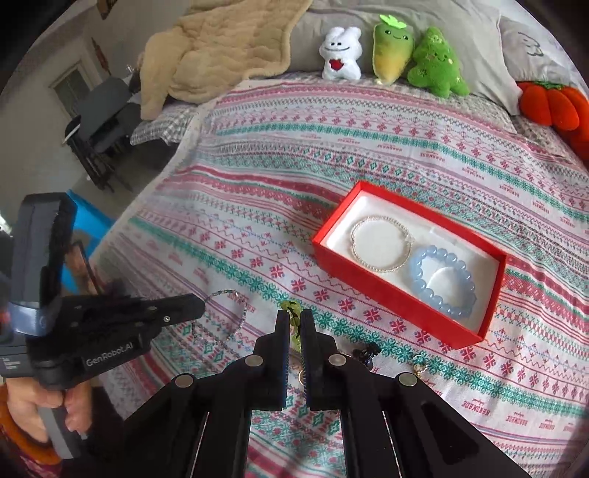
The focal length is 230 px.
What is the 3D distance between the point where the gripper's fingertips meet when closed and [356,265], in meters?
0.07

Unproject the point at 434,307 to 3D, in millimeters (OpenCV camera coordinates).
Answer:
(106, 38, 147)

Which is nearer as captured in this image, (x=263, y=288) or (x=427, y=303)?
(x=427, y=303)

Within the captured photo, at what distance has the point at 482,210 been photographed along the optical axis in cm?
20.9

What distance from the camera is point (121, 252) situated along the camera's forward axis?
0.33m

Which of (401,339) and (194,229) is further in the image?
(194,229)

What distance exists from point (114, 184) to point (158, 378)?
6.412 feet

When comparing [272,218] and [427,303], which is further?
[272,218]

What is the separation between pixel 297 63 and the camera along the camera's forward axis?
52.3 centimetres

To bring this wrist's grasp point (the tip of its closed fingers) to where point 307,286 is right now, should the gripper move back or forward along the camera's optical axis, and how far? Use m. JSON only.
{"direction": "forward", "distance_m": 0.095}

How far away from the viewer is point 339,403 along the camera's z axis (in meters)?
0.06

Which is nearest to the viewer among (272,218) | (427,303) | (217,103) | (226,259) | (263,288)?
(427,303)

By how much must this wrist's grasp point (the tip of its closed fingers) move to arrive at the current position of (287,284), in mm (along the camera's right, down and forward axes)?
(-9, -10, 98)

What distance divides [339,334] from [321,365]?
124mm

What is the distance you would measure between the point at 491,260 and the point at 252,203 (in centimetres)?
27.8

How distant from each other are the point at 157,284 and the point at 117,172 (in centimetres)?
205.3

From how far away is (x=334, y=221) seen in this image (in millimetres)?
208

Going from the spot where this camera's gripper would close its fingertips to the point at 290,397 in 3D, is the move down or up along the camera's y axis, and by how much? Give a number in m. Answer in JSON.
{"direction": "down", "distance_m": 0.084}

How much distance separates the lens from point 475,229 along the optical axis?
19.4 centimetres

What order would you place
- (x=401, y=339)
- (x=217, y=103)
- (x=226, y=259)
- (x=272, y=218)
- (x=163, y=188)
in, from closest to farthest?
(x=401, y=339) < (x=226, y=259) < (x=272, y=218) < (x=163, y=188) < (x=217, y=103)

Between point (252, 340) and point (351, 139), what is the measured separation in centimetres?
32.3

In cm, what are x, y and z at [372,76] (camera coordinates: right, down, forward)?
(20.4, -48.3, 43.4)

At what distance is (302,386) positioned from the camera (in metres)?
0.17

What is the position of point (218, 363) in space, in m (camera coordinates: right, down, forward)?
(-0.075, 0.103, 0.194)

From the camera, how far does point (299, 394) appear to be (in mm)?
170

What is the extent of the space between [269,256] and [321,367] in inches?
6.78

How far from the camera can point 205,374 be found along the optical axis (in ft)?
0.62
